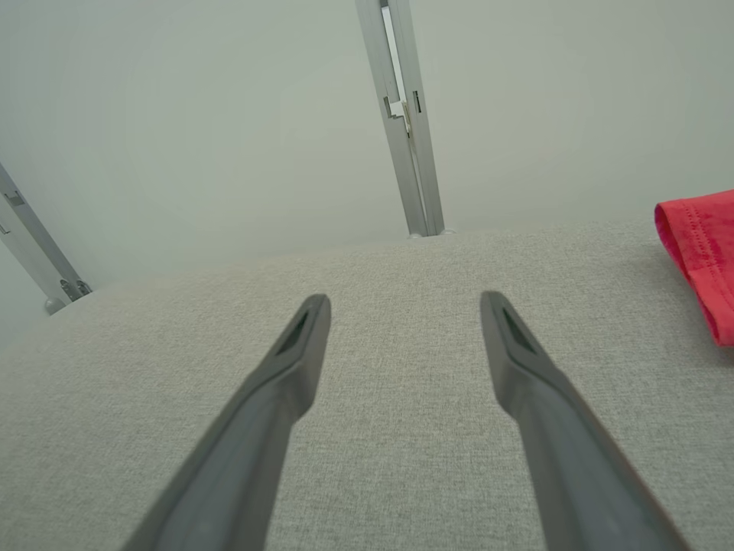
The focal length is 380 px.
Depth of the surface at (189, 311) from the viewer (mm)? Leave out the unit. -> 433
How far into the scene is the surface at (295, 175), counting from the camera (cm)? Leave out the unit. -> 78.1
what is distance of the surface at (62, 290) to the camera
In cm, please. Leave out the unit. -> 107.6
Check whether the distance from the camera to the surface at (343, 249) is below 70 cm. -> Yep.
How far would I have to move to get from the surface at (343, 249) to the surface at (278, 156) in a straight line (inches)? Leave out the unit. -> 14.9
